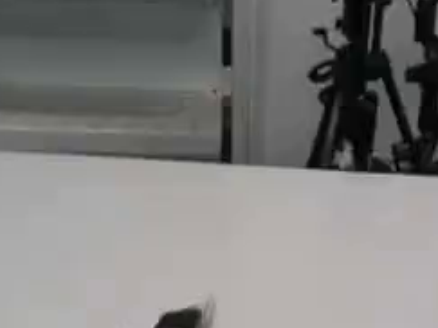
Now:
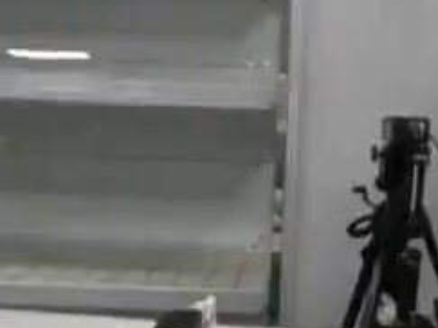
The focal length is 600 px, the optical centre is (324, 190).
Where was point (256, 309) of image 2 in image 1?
[212, 151]
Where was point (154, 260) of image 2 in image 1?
[109, 105]
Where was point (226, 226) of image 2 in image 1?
[184, 71]
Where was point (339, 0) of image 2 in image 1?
out of view
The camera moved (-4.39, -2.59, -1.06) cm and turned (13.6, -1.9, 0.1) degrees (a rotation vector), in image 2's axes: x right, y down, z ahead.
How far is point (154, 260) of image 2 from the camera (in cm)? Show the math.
Match in image 1: (109, 105)
Lens distortion: small
Without the rotation = (109, 105) rotated by (-13.6, 1.9, -0.1) degrees = (132, 249)
Disparity in x = 132 - 154 = -22 px
Pixels from centre = 132 - 324 = -192 px
Depth = (focal length · move right - pixels from centre · move ahead) / disparity = (600 · (-4.39) - (-192) · (-1.06)) / (-22) = (-2634 - 203.52) / (-22) = -2837.52 / (-22) = 129.0 cm
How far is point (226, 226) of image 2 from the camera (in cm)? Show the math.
Match in image 1: (184, 71)
Lens distortion: small
Without the rotation = (184, 71) rotated by (-13.6, 1.9, -0.1) degrees = (207, 216)
Disparity in x = 207 - 226 = -19 px
Pixels from centre = 207 - 324 = -117 px
Depth = (focal length · move right - pixels from centre · move ahead) / disparity = (600 · (-4.39) - (-117) · (-1.06)) / (-19) = (-2634 - 124.02) / (-19) = -2758.02 / (-19) = 145.2 cm
